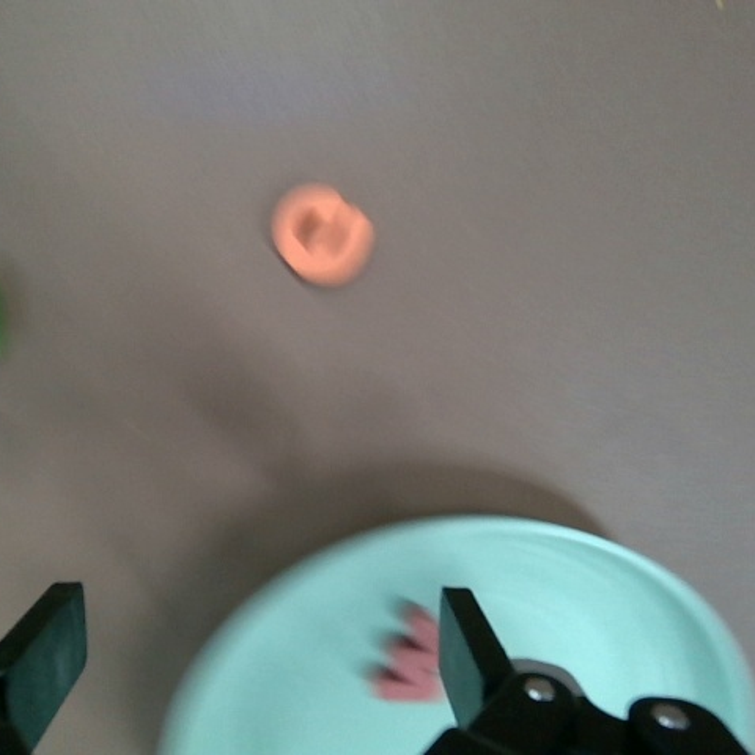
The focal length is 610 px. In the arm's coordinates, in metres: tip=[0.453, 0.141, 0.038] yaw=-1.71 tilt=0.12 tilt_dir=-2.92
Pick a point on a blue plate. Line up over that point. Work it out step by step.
Blue plate: at (277, 685)
Spot straight below the gripper: (268, 526)
Gap right in the picture: about 0.001 m
Gap up in the picture: about -0.060 m
Picture right, in the arm's axes = (cos(yaw), sin(yaw)) = (cos(-1.71), sin(-1.71)) = (-0.139, -0.990)
Picture up, in the arm's axes = (-sin(yaw), cos(yaw)) = (0.990, -0.139)
Move = gap right * picture right + gap up * picture up = 0.001 * (-0.139, -0.990) + (-0.060) * (0.990, -0.139) = (-0.060, 0.007) m
Target = tip + move = (0.453, 0.141) + (-0.060, 0.007) = (0.393, 0.148) m
Length of the move = sqrt((-0.060)^2 + 0.007^2) = 0.060 m
Lined up to begin with (within 0.02 m)? 0.060 >= 0.02, so no
